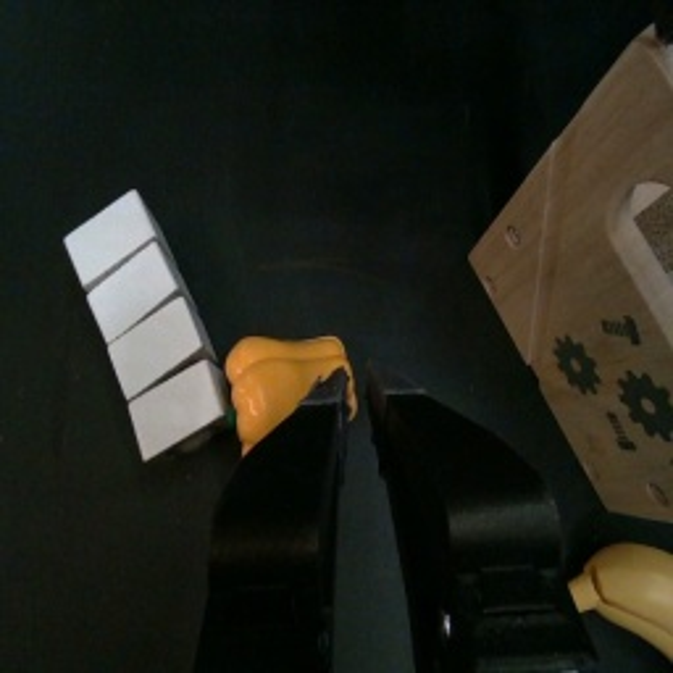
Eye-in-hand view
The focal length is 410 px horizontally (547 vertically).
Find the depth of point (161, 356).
Estimated at 17.0 cm.

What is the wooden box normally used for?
Holding or storing things

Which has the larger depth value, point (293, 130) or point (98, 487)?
Looks like point (293, 130).

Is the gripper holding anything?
It doesn't appear to be holding anything, though one finger is in front of or against the orange pepper.

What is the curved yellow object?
It looks like a toy banana.

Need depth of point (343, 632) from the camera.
Point (343, 632) sits about 18.8 cm away.

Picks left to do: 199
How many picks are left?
There are 199 picks left.

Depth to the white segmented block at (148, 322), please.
I'd say 17.2 cm.

